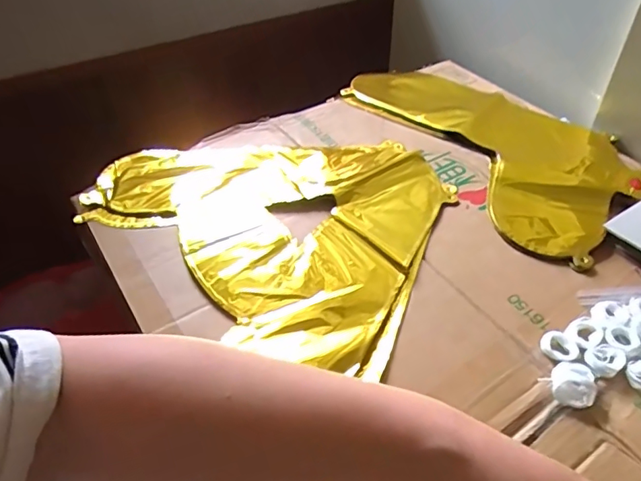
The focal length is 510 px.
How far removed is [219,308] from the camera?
0.446 m

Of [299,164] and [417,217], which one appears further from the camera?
[299,164]

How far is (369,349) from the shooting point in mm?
411

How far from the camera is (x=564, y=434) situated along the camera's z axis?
36.3cm

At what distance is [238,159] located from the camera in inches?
24.08

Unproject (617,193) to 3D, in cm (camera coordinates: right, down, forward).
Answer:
(32.3, -5.1, 54.7)

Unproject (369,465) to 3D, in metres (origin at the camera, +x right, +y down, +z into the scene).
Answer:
(0.024, 0.110, 0.249)

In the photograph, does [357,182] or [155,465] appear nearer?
[155,465]

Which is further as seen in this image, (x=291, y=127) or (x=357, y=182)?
(x=291, y=127)

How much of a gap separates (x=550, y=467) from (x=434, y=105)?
0.541 metres

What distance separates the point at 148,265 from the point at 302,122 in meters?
0.292

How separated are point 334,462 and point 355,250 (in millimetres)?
261

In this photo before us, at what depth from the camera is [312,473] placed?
25.4 centimetres

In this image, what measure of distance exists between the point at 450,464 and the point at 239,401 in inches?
4.13

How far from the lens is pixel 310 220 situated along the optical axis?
1.720 feet

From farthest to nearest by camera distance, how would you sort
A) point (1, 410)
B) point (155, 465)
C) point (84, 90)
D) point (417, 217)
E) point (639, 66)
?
point (84, 90) → point (639, 66) → point (417, 217) → point (155, 465) → point (1, 410)

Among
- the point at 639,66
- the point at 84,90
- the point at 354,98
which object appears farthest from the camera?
the point at 84,90

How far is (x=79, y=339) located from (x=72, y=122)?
915mm

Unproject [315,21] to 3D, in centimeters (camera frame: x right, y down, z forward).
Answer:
(-1.1, -47.3, 110.7)

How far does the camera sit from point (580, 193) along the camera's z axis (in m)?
0.548

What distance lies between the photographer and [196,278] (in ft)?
1.544

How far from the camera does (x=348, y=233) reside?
1.656 ft

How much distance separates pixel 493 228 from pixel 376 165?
0.151 m
